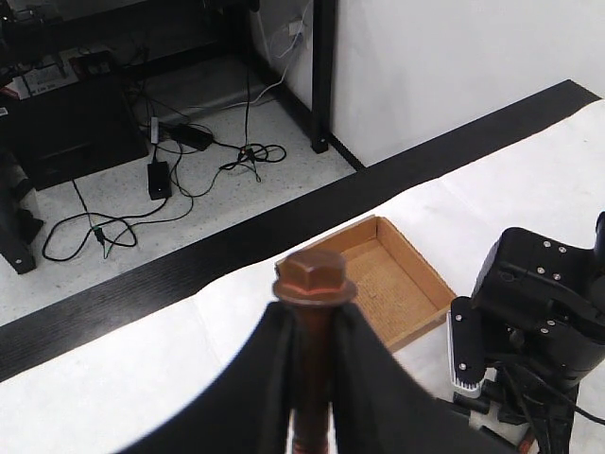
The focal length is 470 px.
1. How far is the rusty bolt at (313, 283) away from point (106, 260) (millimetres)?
about 1525 mm
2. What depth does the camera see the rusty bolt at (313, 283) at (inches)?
about 4.1 in
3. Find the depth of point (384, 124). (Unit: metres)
about 1.428 m
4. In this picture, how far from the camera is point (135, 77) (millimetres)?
about 2078 mm
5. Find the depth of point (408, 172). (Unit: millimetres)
about 714 mm
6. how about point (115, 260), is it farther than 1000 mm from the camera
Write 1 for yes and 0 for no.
1
